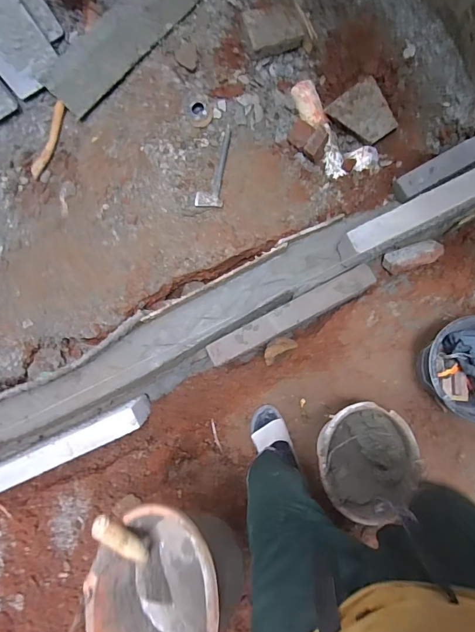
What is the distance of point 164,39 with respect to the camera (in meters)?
1.315

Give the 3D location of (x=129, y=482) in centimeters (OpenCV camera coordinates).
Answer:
(-34.4, 53.2, 123.8)

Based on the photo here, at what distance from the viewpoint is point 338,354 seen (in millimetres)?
1210

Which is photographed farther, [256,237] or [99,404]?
[99,404]

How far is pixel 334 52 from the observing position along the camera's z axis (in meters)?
1.374

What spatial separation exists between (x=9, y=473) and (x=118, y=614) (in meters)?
0.863

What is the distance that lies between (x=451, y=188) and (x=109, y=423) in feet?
4.204

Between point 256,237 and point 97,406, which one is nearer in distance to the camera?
point 256,237

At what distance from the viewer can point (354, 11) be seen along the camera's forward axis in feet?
4.361

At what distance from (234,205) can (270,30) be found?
645 mm

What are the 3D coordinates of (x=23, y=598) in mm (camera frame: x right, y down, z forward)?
(-627, 831, 1153)

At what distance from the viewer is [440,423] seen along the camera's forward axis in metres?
1.201

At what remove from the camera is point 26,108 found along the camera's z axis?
1.361 meters

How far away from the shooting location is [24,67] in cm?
129.1

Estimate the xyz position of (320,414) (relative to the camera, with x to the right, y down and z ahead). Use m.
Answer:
(0.257, 0.306, 1.189)

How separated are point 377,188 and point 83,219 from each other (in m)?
1.026

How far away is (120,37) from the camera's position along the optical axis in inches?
51.57

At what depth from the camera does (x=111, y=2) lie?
133.1cm

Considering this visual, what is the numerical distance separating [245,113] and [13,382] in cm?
123.2

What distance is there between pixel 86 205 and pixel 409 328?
3.835 ft
